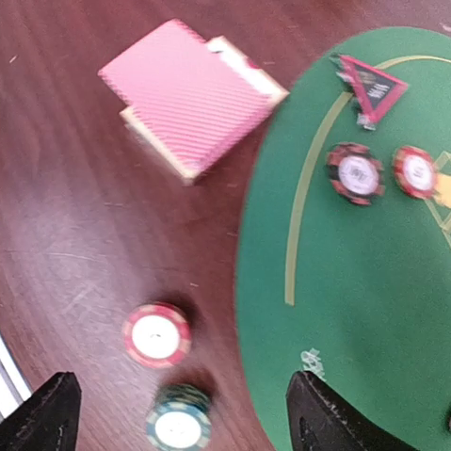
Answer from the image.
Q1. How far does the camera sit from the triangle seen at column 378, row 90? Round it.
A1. Approximately 20 centimetres.

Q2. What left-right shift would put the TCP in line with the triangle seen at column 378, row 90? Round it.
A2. Right: 15 centimetres.

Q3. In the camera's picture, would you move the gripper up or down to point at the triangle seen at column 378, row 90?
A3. Up.

